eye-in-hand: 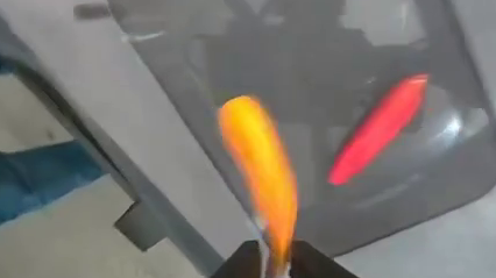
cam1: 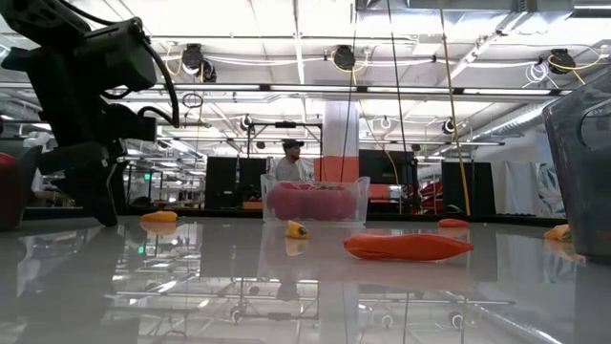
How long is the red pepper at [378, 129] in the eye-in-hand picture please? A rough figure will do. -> 0.06 metres
